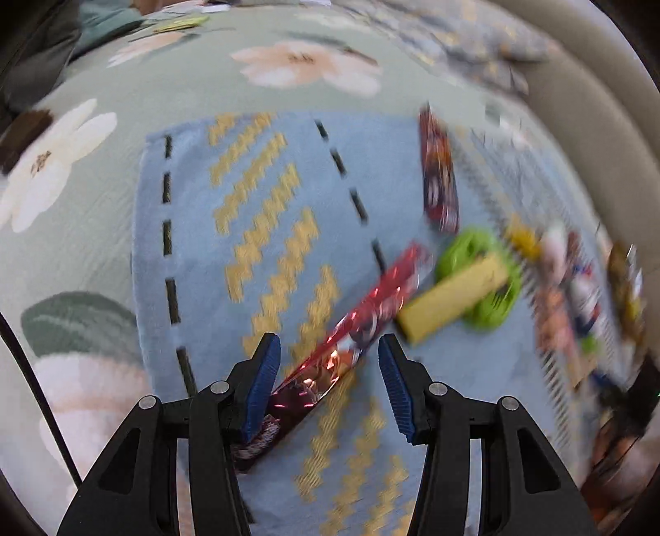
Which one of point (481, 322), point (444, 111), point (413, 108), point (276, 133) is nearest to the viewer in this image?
point (481, 322)

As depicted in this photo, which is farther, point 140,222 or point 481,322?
point 481,322

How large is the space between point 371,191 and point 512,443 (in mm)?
168

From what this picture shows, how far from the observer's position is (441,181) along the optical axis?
0.18 meters

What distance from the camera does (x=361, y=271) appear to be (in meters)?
0.15

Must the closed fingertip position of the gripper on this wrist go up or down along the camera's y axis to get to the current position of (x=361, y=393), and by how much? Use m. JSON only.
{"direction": "down", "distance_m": 0.027}

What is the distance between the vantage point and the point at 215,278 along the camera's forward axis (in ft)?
0.41

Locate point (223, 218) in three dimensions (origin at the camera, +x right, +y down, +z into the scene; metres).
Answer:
(-0.061, -0.034, 0.139)

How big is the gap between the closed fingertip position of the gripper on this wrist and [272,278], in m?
0.04

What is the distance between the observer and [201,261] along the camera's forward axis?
0.415 feet

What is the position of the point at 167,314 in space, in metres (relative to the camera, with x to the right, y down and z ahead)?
(-0.083, 0.021, 0.112)

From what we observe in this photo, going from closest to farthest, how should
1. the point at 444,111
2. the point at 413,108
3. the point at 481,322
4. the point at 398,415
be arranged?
the point at 398,415 → the point at 481,322 → the point at 413,108 → the point at 444,111

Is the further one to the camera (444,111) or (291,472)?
(444,111)

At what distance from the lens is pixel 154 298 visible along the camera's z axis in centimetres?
11.2

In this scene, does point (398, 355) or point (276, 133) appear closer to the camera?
point (398, 355)

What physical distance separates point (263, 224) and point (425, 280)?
0.11m

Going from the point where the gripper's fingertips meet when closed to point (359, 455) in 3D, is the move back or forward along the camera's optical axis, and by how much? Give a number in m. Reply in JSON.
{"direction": "back", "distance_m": 0.022}

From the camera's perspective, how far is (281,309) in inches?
5.08

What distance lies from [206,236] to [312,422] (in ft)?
0.38

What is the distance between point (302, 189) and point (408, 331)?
0.11 metres

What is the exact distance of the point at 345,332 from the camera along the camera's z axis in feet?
0.38

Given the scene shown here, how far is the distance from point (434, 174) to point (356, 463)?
212 mm

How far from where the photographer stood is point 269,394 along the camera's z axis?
3.62 inches

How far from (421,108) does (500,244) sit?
195mm

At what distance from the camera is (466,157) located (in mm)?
232

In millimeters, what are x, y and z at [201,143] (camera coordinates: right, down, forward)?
(-95, -99, 155)

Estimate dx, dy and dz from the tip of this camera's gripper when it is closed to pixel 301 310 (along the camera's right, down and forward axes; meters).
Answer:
(-0.013, -0.016, 0.001)
